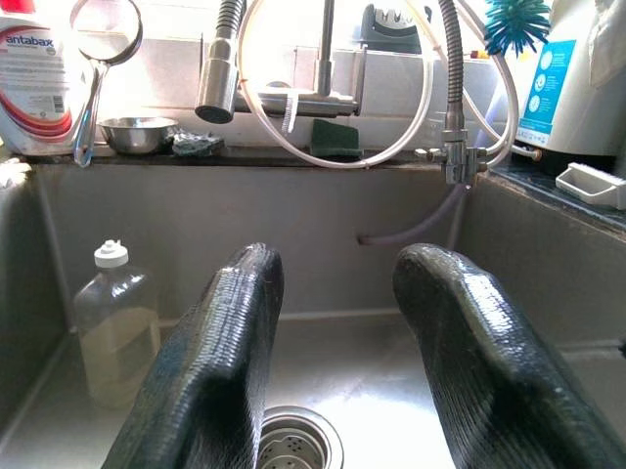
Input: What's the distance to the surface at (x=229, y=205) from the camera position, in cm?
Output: I'd estimate 48.5 cm.
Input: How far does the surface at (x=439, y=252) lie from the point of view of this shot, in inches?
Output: 3.4 in.
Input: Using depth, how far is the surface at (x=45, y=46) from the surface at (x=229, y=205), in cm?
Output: Around 24.2 cm, point to point.
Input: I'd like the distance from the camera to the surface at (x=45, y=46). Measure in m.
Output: Depth: 0.386 m.
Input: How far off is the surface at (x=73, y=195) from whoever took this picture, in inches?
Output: 17.4 in or so.
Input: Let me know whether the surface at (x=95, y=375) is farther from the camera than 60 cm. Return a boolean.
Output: False
